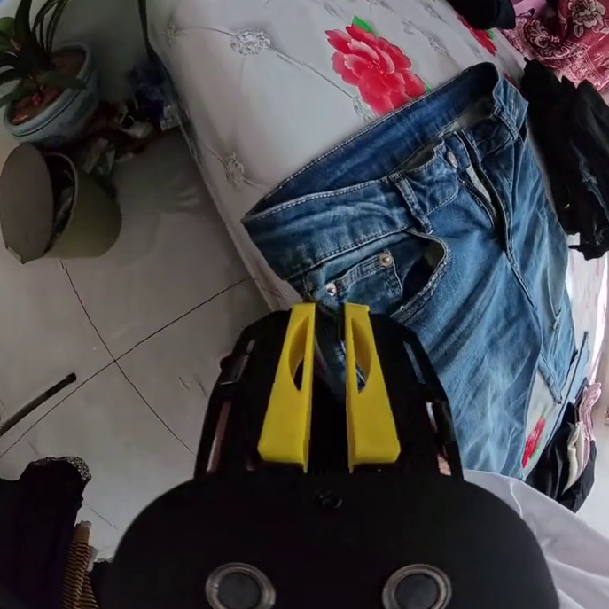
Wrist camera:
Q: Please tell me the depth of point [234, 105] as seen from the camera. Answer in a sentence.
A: Seen from the camera, point [234, 105] lies at a depth of 16.8 centimetres.
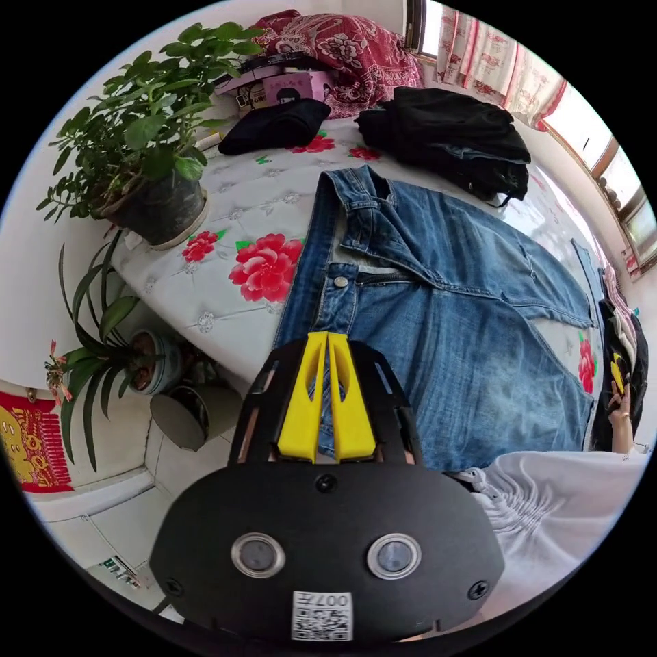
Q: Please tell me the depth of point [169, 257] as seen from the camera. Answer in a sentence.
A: Seen from the camera, point [169, 257] lies at a depth of 31.7 centimetres.
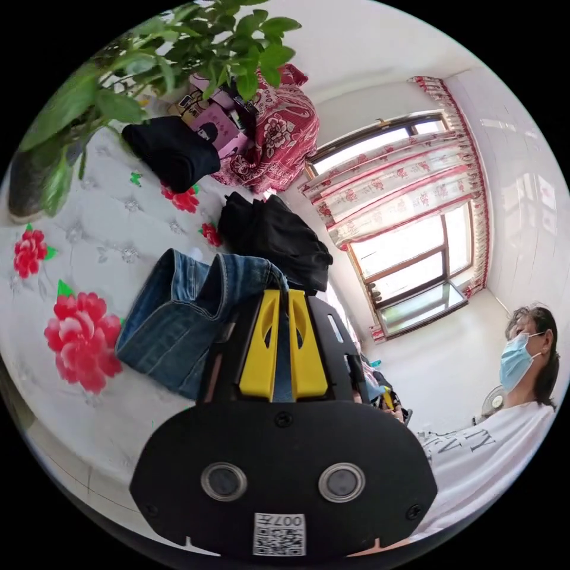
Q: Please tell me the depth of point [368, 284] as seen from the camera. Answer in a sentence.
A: Seen from the camera, point [368, 284] lies at a depth of 256.2 centimetres.
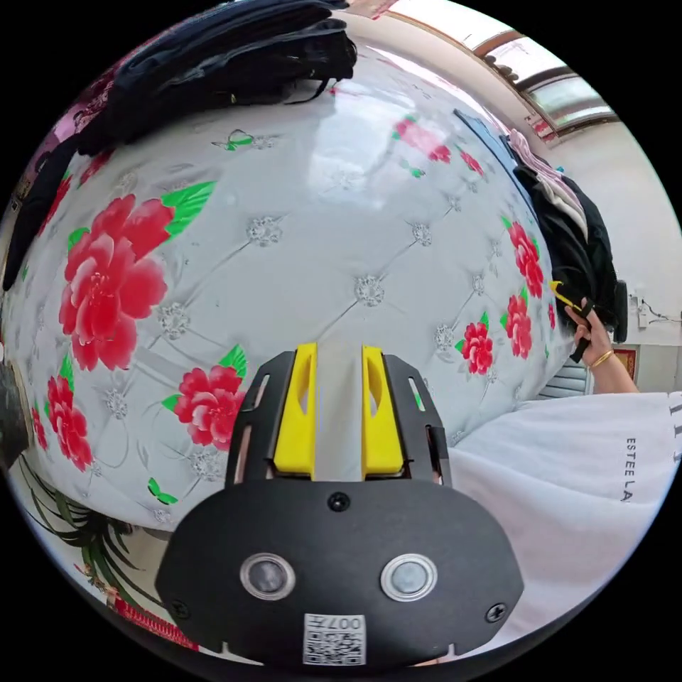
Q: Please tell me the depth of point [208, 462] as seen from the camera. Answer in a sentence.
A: Seen from the camera, point [208, 462] lies at a depth of 15.6 centimetres.
